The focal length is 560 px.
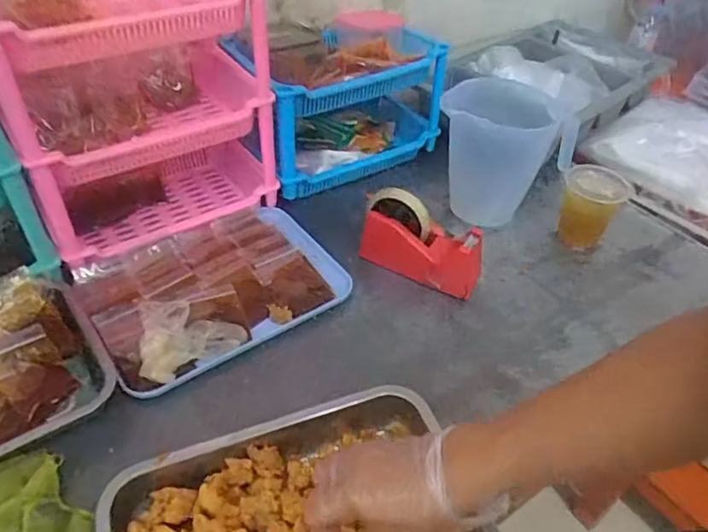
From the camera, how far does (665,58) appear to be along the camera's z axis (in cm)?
115.0

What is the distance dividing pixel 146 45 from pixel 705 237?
81.5cm

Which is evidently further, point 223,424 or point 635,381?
point 223,424

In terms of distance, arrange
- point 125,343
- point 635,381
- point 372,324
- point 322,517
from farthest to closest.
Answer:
point 372,324, point 125,343, point 322,517, point 635,381

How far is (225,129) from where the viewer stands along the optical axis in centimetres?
70.0

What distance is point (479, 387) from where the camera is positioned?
64.0cm

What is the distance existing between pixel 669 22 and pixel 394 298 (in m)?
0.893

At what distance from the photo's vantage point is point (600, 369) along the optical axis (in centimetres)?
39.1

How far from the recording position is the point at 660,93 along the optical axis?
1.098m

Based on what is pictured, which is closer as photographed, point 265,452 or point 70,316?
point 265,452

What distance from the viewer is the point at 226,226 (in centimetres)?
77.8

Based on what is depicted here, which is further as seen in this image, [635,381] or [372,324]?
[372,324]

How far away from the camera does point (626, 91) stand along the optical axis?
105.7 cm

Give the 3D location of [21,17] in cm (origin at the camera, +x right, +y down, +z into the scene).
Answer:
(-36.1, -26.9, 61.3)

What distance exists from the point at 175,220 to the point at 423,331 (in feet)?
1.305

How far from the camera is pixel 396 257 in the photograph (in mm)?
760

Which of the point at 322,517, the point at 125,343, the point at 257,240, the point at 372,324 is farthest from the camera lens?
the point at 257,240

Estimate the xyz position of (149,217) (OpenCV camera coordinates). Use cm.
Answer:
(-30.1, -7.1, 83.0)

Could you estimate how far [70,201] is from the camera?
2.557ft

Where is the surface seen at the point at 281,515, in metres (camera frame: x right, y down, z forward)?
(-0.062, 0.214, 0.485)

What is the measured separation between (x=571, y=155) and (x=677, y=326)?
62.0 centimetres

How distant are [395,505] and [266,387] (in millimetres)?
235

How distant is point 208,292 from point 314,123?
0.305m
